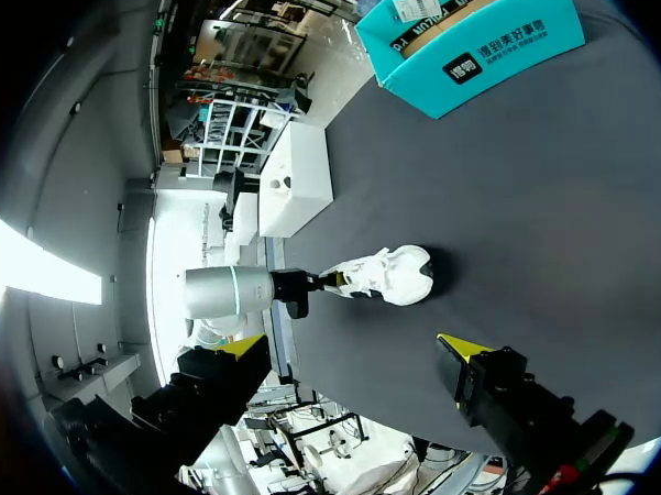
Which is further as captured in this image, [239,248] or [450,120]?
[239,248]

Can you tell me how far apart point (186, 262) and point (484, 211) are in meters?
4.88

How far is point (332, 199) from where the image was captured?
2.332 feet

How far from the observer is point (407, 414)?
0.42 metres

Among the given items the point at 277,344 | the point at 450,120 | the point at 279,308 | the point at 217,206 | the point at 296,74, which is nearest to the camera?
the point at 450,120

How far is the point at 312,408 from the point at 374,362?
1809 mm

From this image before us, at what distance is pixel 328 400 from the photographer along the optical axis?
176.0 cm

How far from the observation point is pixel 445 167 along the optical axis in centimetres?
37.2

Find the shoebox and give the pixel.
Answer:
[480, 40]

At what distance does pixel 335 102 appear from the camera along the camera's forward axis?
2276 millimetres

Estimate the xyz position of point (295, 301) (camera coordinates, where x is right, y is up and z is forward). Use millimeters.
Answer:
(-79, -119, 497)

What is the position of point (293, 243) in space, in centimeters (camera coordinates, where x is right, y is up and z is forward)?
(-16.1, 1.7, 98.8)

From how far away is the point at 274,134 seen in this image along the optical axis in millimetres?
3779

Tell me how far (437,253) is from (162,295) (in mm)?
4932

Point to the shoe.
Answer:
(386,274)

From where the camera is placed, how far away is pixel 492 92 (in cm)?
26.5

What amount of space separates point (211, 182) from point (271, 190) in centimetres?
446.5

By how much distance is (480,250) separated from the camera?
12.50 inches

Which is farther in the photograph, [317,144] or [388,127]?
[317,144]
